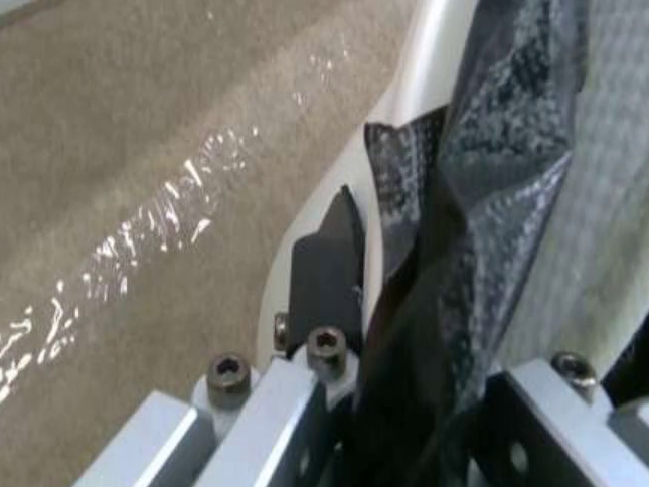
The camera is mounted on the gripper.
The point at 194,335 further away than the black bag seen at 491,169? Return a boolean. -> True
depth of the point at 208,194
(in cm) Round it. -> Its depth is about 47cm.
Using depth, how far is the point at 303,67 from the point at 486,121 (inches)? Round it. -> Somewhere around 20in.
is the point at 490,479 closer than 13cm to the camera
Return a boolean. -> True
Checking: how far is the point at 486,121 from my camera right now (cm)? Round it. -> Depth: 9cm.
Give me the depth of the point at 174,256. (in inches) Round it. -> The point at 174,256 sits about 17in away.
